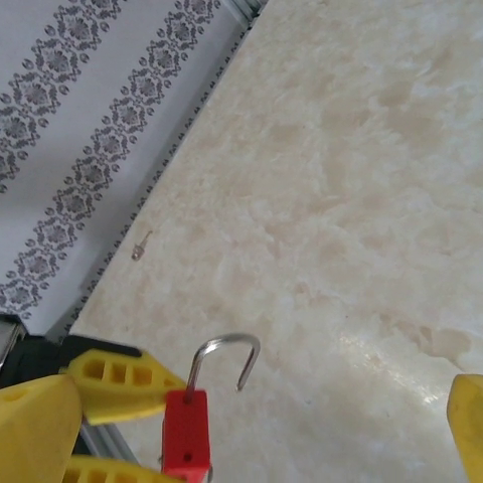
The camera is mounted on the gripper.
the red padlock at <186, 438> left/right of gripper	left
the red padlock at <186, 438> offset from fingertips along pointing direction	2.3 inches
